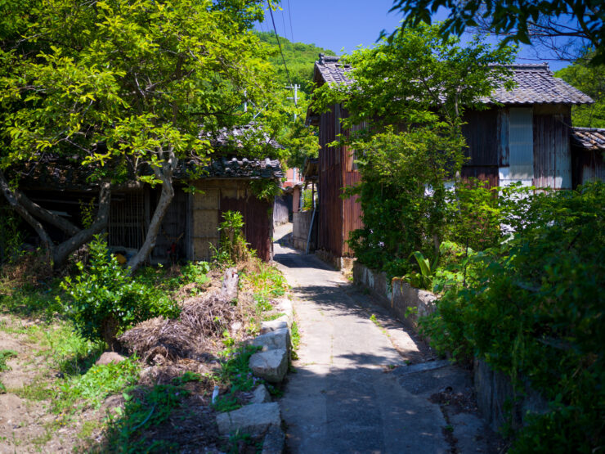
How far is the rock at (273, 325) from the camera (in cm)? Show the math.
Edges: (260, 329), (289, 321)
Real size ≈ 41.6 cm
Apparent size = √((289 − 260)² + (329 − 321)²) = 30 px
Focal length ≈ 440 px
Depth = focal length × real size ÷ apparent size = 440 × 41.6 ÷ 30 = 610.1 cm
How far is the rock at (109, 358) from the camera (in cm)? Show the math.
Edges: (96, 360), (126, 357)
Real size ≈ 35.4 cm
Apparent size = √((126 − 96)² + (360 − 357)²) = 30 px
Depth = focal length × real size ÷ apparent size = 440 × 35.4 ÷ 30 = 519.2 cm
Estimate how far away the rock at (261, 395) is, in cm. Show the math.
Edges: (250, 399), (271, 399)
Real size ≈ 20.4 cm
Apparent size = 271 − 250 = 21 px
Depth = focal length × real size ÷ apparent size = 440 × 20.4 ÷ 21 = 427.4 cm
